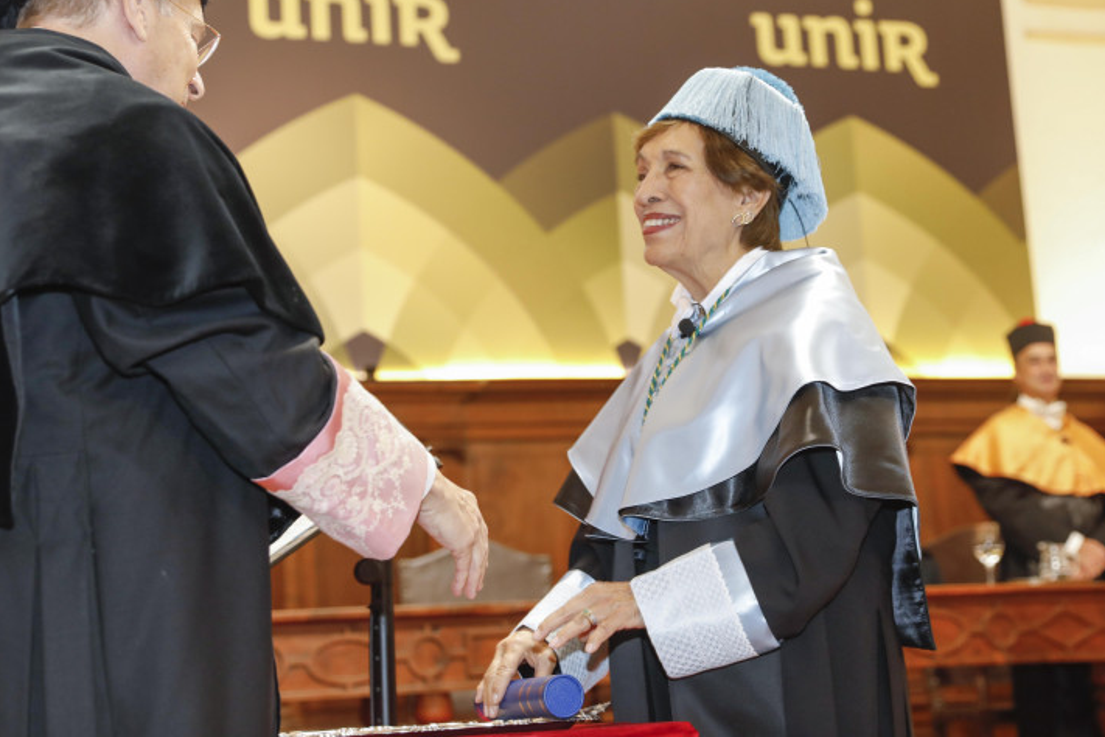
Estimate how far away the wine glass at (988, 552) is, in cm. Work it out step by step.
Edges: (988, 520), (988, 584)
Physical size ≈ 25.3 cm
Size in pixels = 584 − 520 = 64 px
Focal length ≈ 1550 px
Distance = focal length × physical size ÷ size in pixels = 1550 × 25.3 ÷ 64 = 612.7 cm
